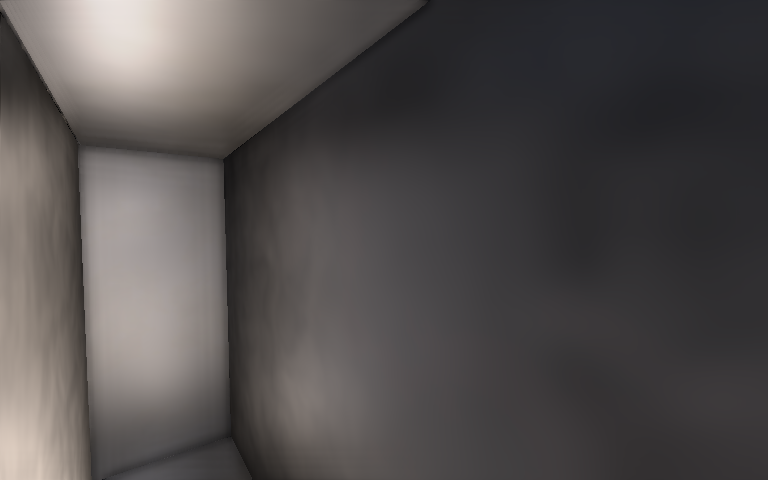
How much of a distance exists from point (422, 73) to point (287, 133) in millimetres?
173

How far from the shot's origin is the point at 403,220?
179mm

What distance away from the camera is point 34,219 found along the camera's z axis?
0.214 m

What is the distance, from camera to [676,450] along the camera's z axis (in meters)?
0.091

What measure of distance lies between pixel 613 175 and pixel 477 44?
75 mm

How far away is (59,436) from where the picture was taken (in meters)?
0.261

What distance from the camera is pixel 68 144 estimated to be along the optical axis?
350 millimetres

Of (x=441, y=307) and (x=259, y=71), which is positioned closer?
(x=441, y=307)

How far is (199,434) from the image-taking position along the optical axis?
1.633 feet

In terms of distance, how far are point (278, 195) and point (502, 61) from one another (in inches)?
9.61

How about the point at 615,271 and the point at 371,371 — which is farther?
the point at 371,371

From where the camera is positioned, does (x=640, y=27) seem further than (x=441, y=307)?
No

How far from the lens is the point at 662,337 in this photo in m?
0.093

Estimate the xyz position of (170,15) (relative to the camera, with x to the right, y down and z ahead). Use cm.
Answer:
(-10.2, -10.7, 16.7)

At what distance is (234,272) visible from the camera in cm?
47.5

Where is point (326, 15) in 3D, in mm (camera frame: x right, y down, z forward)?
(-28, -108, 169)

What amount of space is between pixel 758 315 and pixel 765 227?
20mm

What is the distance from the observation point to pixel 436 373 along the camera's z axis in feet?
0.533

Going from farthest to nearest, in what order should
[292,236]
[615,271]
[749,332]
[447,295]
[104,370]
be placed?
[104,370] > [292,236] > [447,295] > [615,271] > [749,332]

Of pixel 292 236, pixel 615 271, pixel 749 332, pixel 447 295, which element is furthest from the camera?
pixel 292 236

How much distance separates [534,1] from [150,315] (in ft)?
1.727

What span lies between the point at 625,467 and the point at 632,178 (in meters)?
0.082

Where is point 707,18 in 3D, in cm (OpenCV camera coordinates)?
(7.7, -5.3, 8.4)
